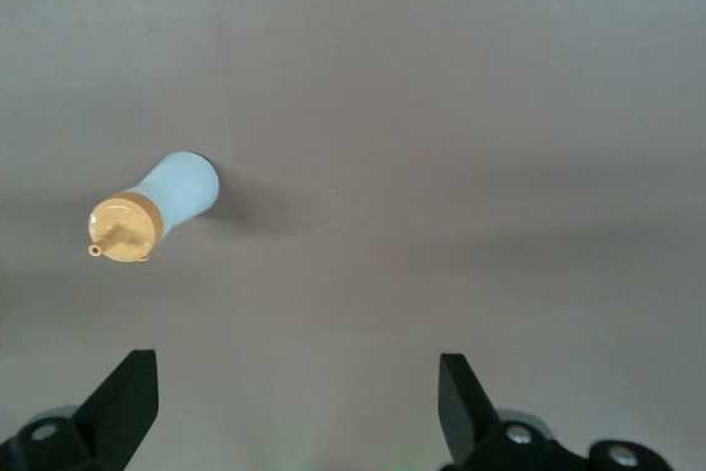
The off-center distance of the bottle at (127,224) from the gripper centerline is 15 centimeters to the left.
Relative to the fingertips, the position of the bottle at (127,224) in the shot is higher.
